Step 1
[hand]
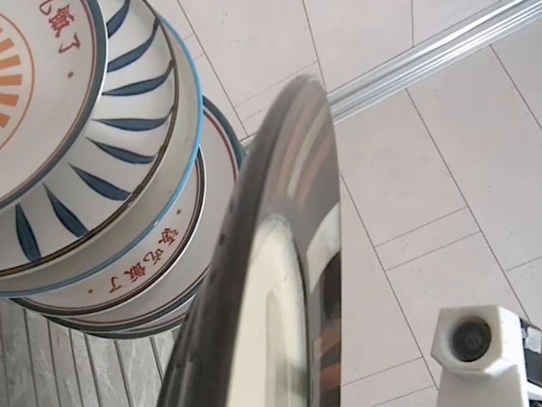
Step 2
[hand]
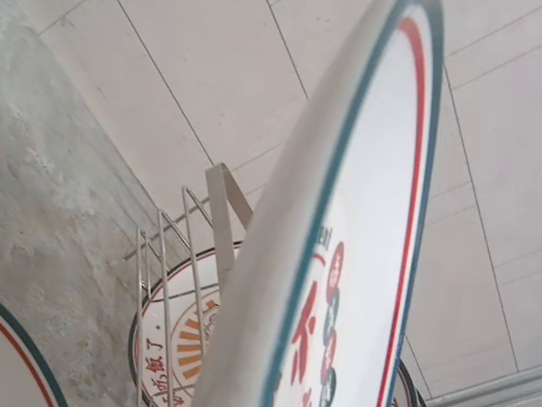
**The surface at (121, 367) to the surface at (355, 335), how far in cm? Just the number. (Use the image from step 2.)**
23.9

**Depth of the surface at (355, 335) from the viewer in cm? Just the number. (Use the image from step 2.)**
20.1

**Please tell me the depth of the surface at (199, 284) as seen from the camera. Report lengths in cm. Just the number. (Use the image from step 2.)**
42.7

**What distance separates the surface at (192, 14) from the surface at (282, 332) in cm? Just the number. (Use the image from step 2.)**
52.8

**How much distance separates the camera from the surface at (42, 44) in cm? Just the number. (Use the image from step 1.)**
27.6

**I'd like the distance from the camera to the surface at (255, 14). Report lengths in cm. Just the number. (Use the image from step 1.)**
73.5

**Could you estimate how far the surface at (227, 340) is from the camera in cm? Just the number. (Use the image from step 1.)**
9.6

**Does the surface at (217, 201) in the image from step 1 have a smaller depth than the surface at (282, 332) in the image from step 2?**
No.

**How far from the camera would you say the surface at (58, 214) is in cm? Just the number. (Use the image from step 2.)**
38.7

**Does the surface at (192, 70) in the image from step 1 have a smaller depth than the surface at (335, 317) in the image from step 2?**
No.

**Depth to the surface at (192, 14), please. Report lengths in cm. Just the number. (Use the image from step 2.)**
55.8

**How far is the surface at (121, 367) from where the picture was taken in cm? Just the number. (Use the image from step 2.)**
38.2

